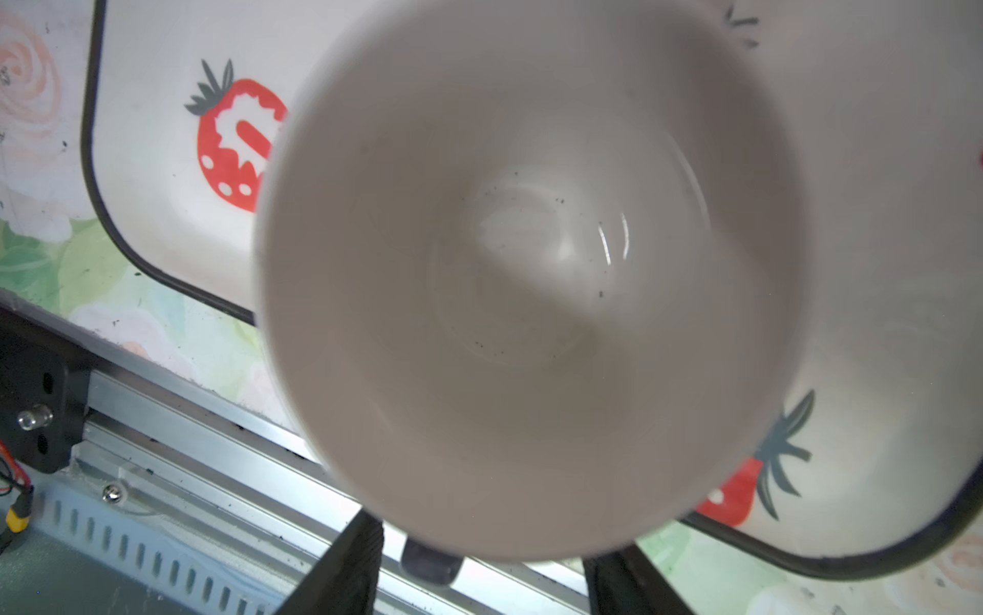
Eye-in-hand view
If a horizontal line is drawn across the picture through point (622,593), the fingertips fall above it.
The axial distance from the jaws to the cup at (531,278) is 61 millimeters.
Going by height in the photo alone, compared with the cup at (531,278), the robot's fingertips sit lower.
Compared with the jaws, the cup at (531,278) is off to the right.
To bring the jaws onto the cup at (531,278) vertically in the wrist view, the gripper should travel 44 millimeters up.
